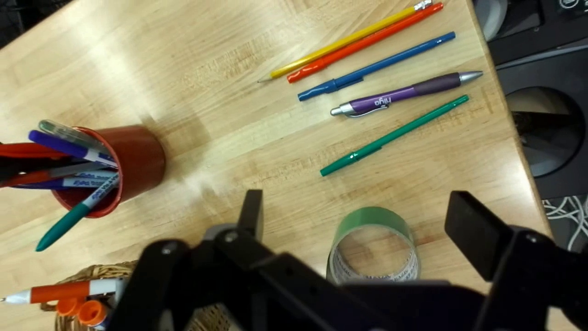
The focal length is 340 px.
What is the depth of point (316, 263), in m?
0.378
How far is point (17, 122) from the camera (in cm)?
43.6
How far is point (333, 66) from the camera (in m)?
0.331
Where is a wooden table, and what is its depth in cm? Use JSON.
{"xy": [221, 124], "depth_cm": 37.0}
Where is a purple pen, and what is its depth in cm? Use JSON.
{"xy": [406, 93], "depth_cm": 31.1}
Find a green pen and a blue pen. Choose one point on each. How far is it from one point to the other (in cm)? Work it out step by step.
Green pen: at (395, 134), depth ≈ 32.4 cm
Blue pen: at (376, 67), depth ≈ 31.6 cm
Difference across the image ≈ 6.6 cm
Depth difference = 32.4 - 31.6 = 0.8 cm
Distance = √(difference across the image² + depth difference²) = √(6.6² + 0.8²) = 6.6 cm
